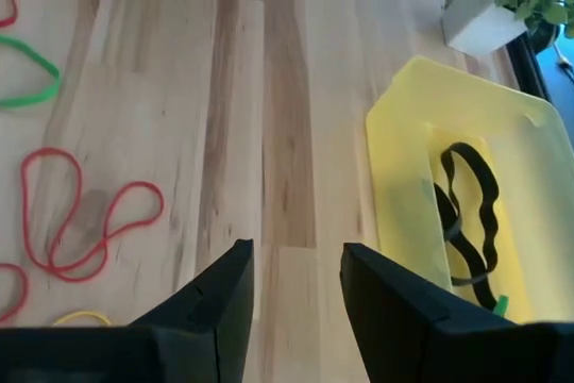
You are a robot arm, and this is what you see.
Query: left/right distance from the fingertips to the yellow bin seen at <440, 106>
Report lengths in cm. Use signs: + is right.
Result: 14.8
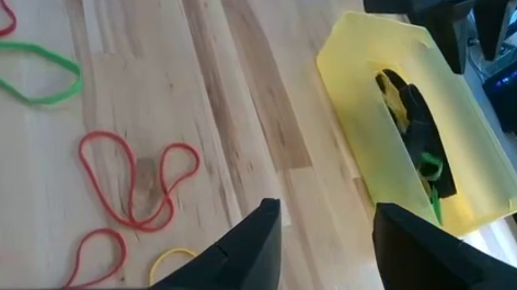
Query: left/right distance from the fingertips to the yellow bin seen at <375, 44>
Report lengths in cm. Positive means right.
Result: 8.4
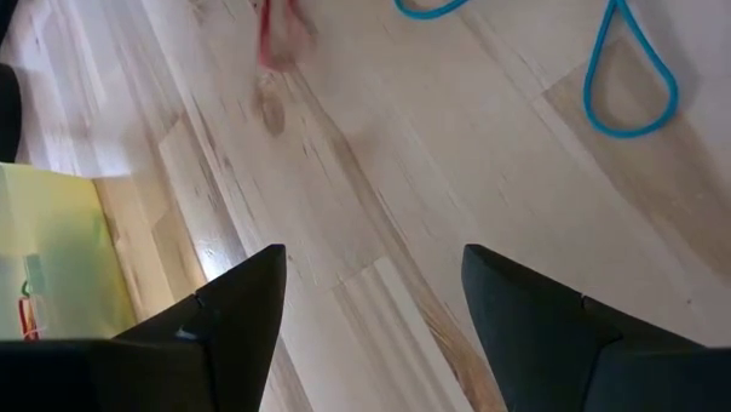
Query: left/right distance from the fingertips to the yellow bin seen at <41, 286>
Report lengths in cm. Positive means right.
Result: -23.3
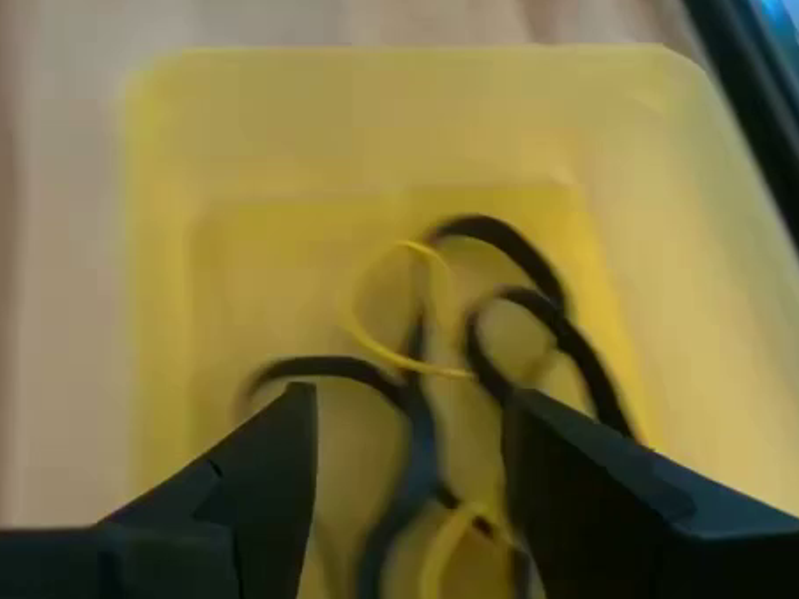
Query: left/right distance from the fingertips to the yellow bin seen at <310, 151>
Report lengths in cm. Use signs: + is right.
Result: -3.0
